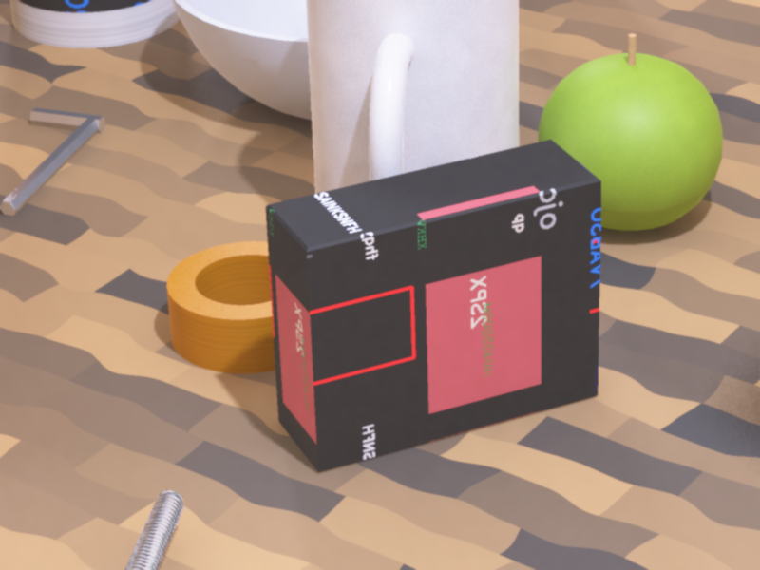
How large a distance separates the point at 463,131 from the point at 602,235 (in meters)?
0.08

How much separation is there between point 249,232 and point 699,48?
0.22m

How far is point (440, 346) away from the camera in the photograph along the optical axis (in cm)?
66.9

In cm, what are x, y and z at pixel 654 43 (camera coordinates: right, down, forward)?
(10.7, -9.4, 92.5)

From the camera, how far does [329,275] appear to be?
2.109ft

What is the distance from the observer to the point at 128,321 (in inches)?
29.52

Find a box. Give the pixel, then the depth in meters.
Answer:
(434,301), 0.661 meters

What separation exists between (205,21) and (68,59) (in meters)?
0.11

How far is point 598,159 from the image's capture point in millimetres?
760

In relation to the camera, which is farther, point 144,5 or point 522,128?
point 144,5

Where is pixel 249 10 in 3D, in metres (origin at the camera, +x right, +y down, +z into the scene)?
(-0.050, -0.105, 0.915)

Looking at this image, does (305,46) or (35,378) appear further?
(305,46)

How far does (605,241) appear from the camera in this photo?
0.79 metres

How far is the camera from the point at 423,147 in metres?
0.73

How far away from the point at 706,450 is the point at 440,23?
0.497 ft

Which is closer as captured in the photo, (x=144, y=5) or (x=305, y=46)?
(x=305, y=46)

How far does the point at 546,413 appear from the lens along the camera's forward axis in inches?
27.37

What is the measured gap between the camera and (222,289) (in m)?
0.75
